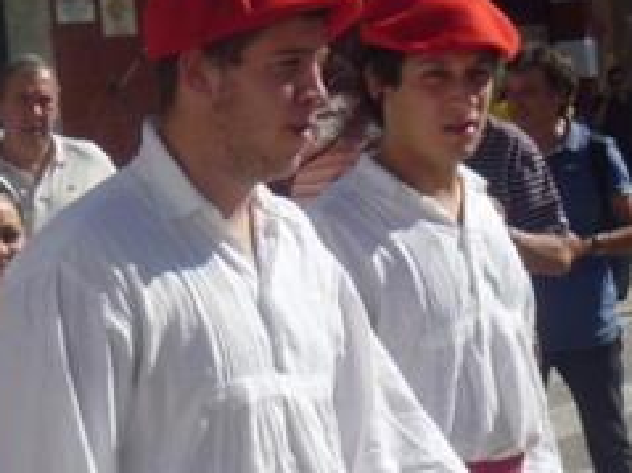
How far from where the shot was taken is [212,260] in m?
2.92

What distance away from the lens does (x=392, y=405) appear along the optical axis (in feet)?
11.1

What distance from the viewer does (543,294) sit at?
7388mm

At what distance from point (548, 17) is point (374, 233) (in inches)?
790

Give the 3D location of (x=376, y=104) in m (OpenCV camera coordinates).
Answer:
(0.12, -0.26, 4.18)

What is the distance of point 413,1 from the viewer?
4.04 metres

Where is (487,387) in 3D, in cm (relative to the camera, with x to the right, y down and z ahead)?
(32, 28, 401)

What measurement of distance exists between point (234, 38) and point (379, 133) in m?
1.32

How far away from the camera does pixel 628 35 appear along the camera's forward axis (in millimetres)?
24578

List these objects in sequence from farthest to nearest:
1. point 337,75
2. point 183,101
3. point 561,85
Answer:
point 561,85
point 337,75
point 183,101

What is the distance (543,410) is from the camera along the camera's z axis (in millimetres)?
4211

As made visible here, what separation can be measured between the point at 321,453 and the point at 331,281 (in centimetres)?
37

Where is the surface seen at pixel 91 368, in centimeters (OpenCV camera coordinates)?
(-29, 17, 274)

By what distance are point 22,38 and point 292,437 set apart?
14.0m

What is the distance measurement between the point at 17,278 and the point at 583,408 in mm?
4788

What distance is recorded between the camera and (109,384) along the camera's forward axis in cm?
275

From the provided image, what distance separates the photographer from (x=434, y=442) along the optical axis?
341 centimetres

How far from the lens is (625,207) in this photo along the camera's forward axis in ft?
24.9

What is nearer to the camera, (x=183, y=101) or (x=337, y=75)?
(x=183, y=101)

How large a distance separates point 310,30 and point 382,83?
1230 mm

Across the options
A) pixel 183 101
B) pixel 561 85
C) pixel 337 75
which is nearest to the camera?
pixel 183 101

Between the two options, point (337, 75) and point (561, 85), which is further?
point (561, 85)
